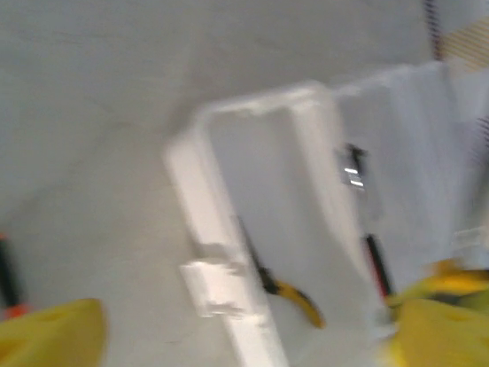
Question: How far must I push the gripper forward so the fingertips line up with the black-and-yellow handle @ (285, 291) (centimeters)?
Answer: That'd be 19.4 centimeters.

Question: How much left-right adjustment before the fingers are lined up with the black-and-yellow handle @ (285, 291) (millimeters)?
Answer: 36 millimeters right to line up with the black-and-yellow handle @ (285, 291).

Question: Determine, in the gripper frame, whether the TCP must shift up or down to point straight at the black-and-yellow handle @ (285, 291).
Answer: To aim directly at the black-and-yellow handle @ (285, 291), the end effector must shift, in its own frame, down.

